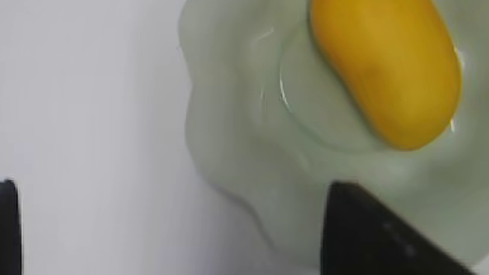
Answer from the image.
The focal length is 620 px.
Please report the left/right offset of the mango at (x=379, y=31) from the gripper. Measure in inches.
4.6 to the right
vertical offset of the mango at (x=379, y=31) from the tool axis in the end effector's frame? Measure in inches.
1.3 down
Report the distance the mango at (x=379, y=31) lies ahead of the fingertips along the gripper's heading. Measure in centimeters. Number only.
22.0
